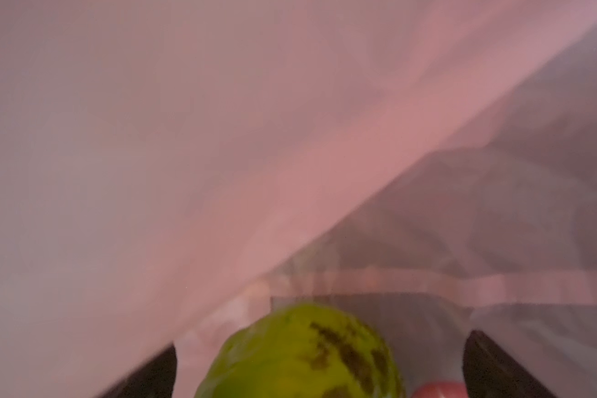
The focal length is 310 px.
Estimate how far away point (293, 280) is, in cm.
14.5
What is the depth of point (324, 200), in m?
0.139
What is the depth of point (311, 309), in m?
0.102
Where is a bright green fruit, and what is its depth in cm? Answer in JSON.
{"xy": [301, 388], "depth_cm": 8.1}
